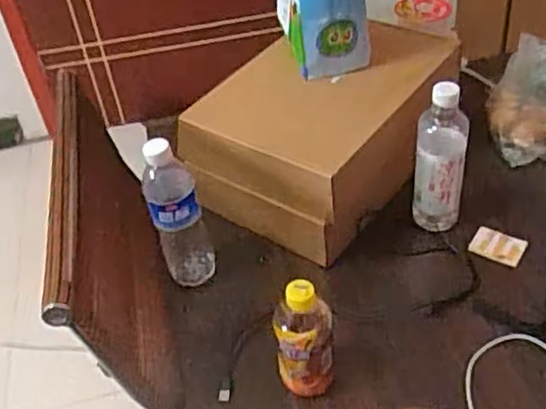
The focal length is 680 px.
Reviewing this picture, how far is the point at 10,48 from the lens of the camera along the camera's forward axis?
2.33 metres

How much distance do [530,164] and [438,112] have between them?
27.6 centimetres

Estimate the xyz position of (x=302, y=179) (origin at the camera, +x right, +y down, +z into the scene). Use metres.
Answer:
(0.036, -0.032, 0.840)

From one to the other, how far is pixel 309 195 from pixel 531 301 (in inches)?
12.09

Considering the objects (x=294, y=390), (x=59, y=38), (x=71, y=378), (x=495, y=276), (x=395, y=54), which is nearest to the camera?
(x=294, y=390)

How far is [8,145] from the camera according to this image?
2.53 metres

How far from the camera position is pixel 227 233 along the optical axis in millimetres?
1016

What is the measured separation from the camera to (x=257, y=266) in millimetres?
997

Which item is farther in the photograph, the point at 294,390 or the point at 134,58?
the point at 134,58

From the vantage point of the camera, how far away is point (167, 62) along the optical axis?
2594 mm

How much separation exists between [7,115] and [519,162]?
1.98m

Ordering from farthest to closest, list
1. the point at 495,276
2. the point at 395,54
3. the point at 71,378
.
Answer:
the point at 71,378 → the point at 395,54 → the point at 495,276

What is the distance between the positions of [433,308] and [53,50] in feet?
6.25

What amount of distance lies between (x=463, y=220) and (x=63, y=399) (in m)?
1.23

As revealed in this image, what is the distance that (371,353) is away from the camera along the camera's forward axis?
826 millimetres

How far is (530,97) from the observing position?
1.05 metres

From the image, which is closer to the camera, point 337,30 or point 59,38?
point 337,30

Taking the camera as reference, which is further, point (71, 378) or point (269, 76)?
point (71, 378)

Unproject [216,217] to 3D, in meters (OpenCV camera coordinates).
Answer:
(-0.085, 0.020, 1.019)

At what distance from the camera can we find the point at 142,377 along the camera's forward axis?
33.19 inches

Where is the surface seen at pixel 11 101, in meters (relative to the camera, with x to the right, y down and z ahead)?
(-0.944, -0.373, 2.433)

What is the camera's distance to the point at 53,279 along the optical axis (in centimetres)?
64.2

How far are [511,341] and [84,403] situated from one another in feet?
4.12
